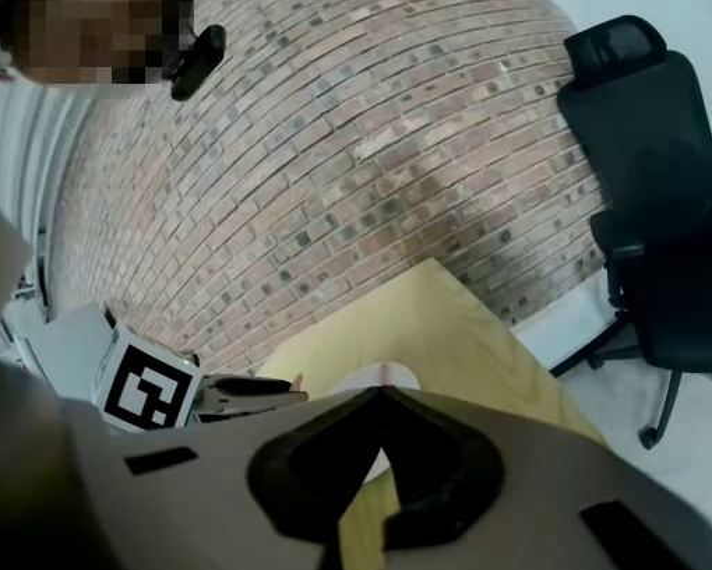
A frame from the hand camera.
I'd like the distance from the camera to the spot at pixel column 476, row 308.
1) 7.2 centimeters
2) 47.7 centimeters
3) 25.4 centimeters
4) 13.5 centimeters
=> 3
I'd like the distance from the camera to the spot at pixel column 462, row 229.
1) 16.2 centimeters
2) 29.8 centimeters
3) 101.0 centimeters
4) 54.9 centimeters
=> 4
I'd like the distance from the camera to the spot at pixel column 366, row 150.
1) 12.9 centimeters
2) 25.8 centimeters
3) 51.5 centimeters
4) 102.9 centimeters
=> 3
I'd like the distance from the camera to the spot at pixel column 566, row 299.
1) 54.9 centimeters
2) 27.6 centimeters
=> 1
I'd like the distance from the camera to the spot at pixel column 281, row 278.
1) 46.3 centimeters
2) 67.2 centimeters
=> 2
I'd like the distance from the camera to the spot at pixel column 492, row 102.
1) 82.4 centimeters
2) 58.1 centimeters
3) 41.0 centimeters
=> 3
